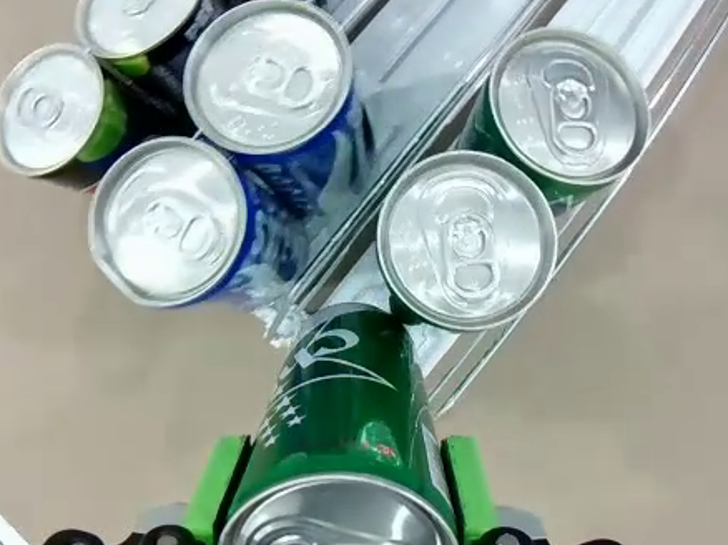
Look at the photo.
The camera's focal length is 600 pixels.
### What's the distance from my viewpoint to the surface at (439, 44) in centimetres? Answer in JSON.
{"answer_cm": 31.0}

### How far is the green can at pixel (339, 476) located from the surface at (403, 40) in centimetres? Answer in JSON.
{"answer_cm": 26.9}

### Which of these is closer to the viewer: the green can at pixel (339, 476) or the surface at (542, 384)? Answer in JSON.
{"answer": "green can at pixel (339, 476)"}

### Along the viewing direction, how far away is the surface at (406, 148) in centimetres? Answer in JSON.
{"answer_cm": 30.8}

### Is the surface at (353, 155) more distant from the camera than 17 cm? Answer in JSON.
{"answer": true}

### What's the range from the camera to the surface at (403, 40) in centimetres? Answer in JSON.
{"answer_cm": 31.1}

### Can you tell how far the surface at (160, 472) is from the camera in centimetres? Answer in JSON.
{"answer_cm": 31.6}

### what depth is the surface at (265, 221) at
Use centimetres. Answer in JSON.
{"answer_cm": 19.8}

